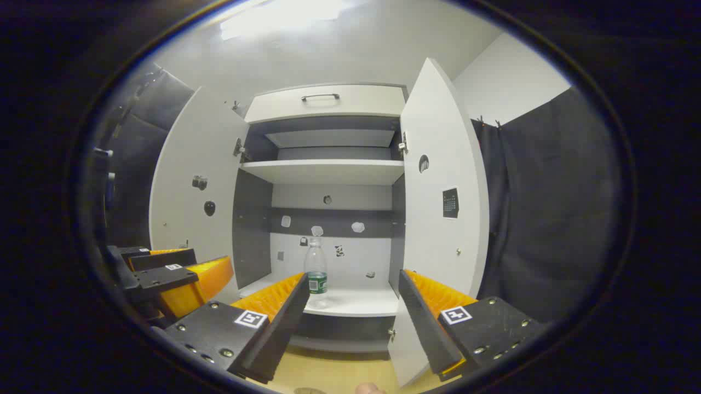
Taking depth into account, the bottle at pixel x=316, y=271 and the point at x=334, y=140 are 0.51 m apart.
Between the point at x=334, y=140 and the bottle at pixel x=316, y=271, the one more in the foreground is the bottle at pixel x=316, y=271.
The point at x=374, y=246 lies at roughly 0.69 m from the camera.
